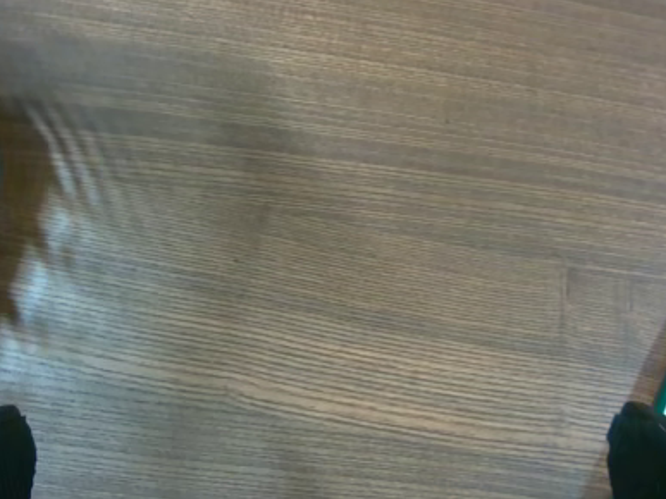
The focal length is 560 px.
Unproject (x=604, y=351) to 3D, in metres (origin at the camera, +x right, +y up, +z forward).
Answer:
(0.141, -0.053, 0.291)

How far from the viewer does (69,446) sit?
0.247m

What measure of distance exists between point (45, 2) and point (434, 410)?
31.1cm

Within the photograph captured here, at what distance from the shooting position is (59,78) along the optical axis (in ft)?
0.990

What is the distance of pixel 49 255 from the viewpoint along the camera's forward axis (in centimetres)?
27.1

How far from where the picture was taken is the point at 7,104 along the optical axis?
29.3 centimetres

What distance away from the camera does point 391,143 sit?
31.4cm

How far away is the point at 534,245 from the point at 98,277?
227mm

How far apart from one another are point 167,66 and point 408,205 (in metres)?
0.157

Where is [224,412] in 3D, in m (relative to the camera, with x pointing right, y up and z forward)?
(-0.050, -0.075, 0.259)

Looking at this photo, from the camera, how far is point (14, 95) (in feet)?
0.968

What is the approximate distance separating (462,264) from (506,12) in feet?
0.573

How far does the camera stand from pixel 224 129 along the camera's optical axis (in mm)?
304

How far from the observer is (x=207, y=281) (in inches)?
10.90

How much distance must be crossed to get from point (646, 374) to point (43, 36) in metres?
0.374

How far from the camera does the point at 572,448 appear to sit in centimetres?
27.4

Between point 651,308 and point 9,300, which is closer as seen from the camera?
point 9,300

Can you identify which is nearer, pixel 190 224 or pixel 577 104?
pixel 190 224

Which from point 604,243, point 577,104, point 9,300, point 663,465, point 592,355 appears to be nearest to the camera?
point 663,465

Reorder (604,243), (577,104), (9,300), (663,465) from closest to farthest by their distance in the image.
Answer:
(663,465) < (9,300) < (604,243) < (577,104)

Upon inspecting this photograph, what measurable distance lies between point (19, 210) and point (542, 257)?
0.273 metres

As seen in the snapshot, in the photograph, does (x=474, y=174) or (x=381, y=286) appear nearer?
(x=381, y=286)

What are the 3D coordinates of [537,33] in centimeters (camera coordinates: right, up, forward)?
(13.0, 13.7, 35.2)
